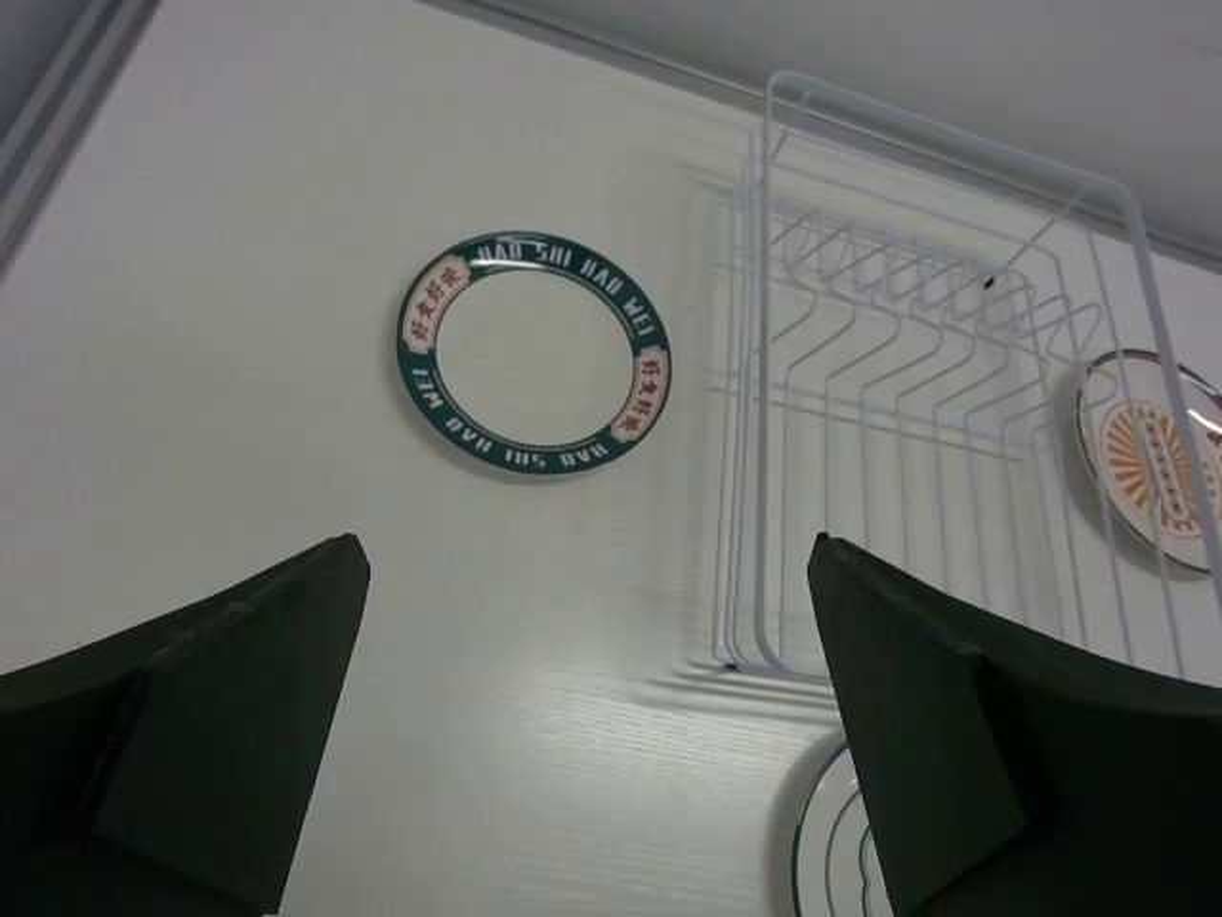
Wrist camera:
The plate seen at [531, 348] measures 7.1 in across.
The plate seen at [531, 348] appears at a camera distance of 19.6 in.
Relative to the camera, the rack seen at [919, 325] sits at a depth of 24.0 in.
